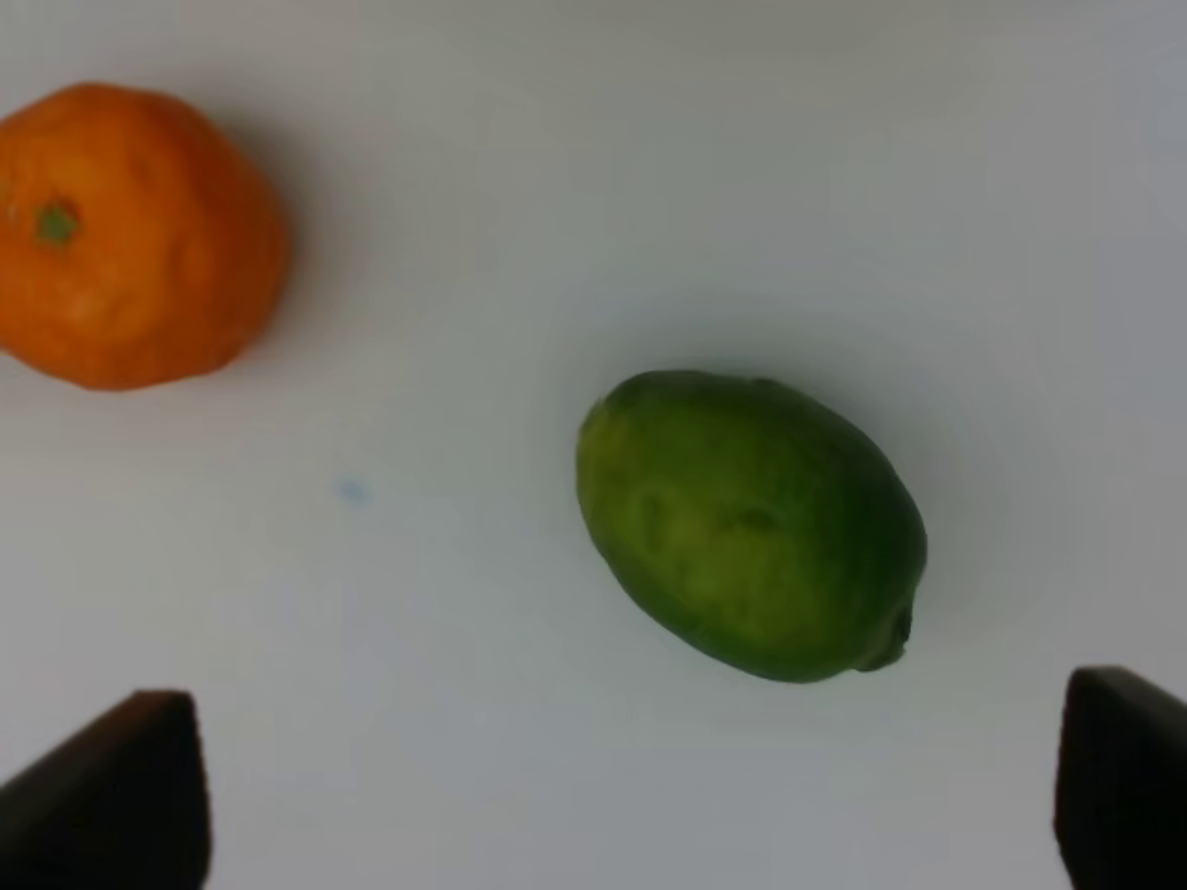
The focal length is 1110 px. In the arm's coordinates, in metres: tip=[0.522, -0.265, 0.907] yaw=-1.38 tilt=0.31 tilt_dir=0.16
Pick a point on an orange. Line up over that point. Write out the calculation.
Orange: at (140, 230)
Going straight down, the gripper lands at: (605, 544)
Offset right in the picture ≈ -0.099 m
Offset up in the picture ≈ 0.069 m
Picture right, in the arm's axes = (cos(yaw), sin(yaw)) = (cos(-1.38), sin(-1.38)) = (0.190, -0.982)
Picture up, in the arm's axes = (-sin(yaw), cos(yaw)) = (0.982, 0.190)
Move = offset right × picture right + offset up × picture up = -0.099 × (0.190, -0.982) + 0.069 × (0.982, 0.190) = (0.049, 0.110) m
New position = tip + move = (0.522, -0.265) + (0.049, 0.110) = (0.571, -0.155) m
Distance to move = √(0.049² + 0.110²) = 0.120 m
Lined up already (within 0.02 m)? 0.120 ≥ 0.02, so no
